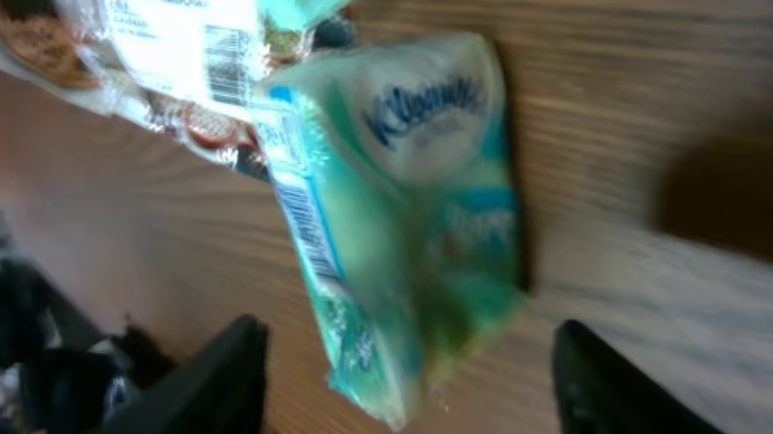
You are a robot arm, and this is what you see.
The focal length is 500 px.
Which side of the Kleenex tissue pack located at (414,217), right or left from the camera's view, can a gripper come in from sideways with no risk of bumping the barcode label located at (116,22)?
Right.
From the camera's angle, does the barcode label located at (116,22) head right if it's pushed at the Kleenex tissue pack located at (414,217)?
Yes.
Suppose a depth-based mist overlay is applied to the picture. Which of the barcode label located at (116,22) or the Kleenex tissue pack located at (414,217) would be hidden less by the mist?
The Kleenex tissue pack.
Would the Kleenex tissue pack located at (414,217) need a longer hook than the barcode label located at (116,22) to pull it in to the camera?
No.
